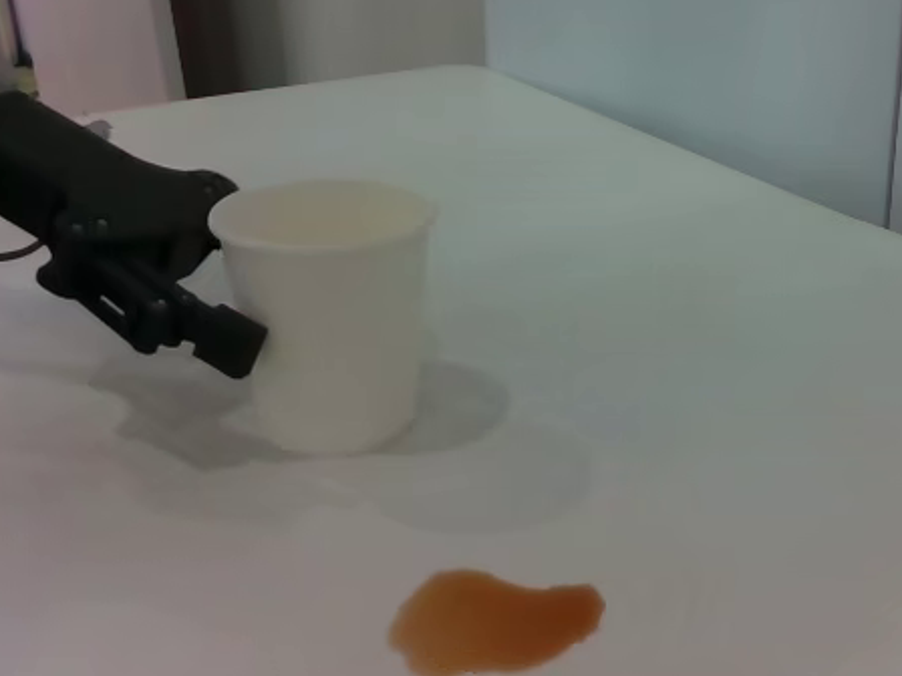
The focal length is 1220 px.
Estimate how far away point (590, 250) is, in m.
0.610
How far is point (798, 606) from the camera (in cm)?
35.5
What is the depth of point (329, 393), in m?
0.413
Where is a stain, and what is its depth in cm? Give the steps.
Location: (496, 620)
Edge pixels: (391, 624), (598, 624)
Apparent span = 598 - 391 = 207 px
Actual span: about 5.8 cm
Depth = focal length * actual span / apparent span = 1220 * 5.8 / 207 = 34.2 cm
